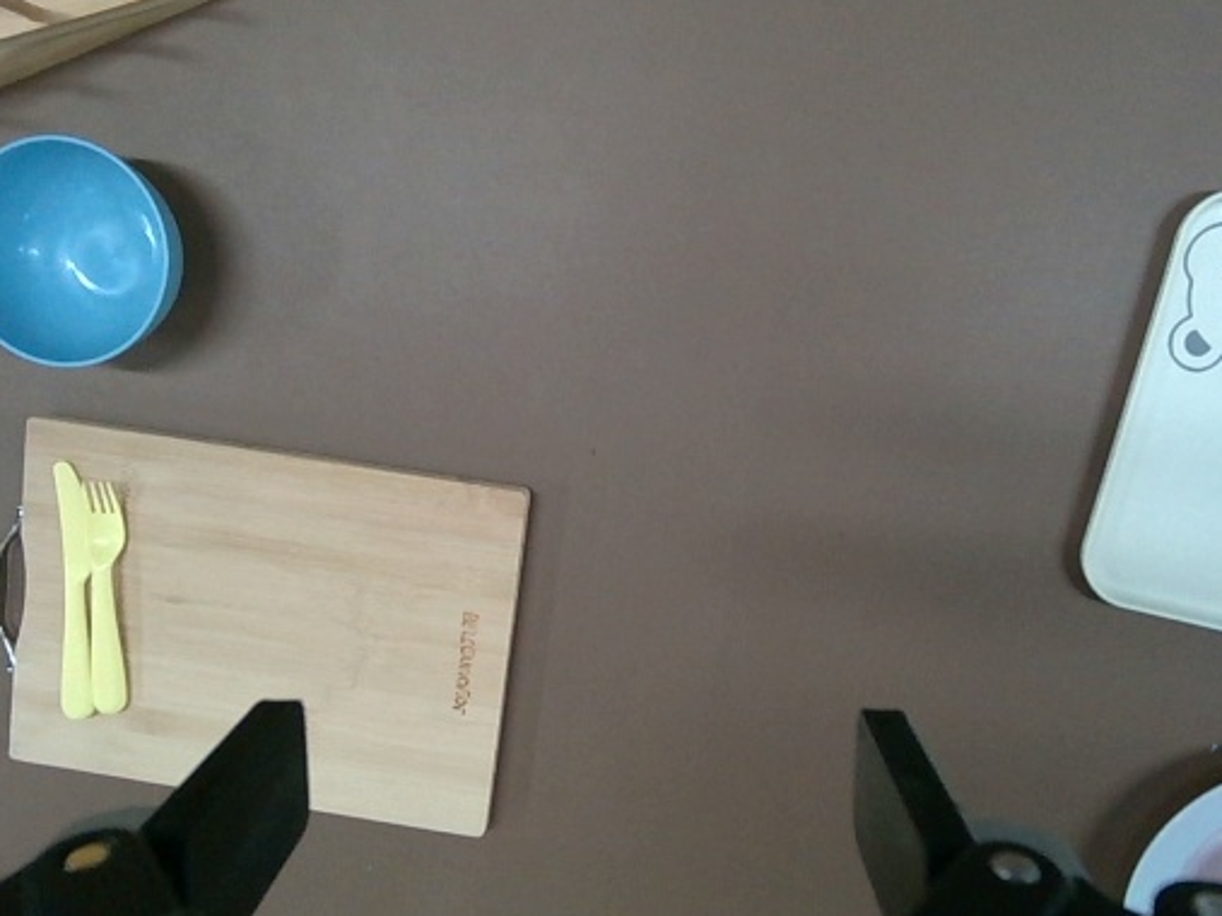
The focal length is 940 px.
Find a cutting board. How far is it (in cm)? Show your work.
Pixel: (341, 589)
Edge pixels: (24, 592), (506, 663)
Apparent size = sqrt((506 - 24)^2 + (663 - 592)^2) = 487 px
Physical size: about 32.5 cm
Depth = focal length * physical size / apparent size = 940 * 32.5 / 487 = 62.7 cm
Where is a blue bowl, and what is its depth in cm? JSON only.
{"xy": [63, 239], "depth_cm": 58.0}
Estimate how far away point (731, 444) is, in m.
0.599
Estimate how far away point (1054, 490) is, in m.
0.595
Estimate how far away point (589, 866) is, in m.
0.635
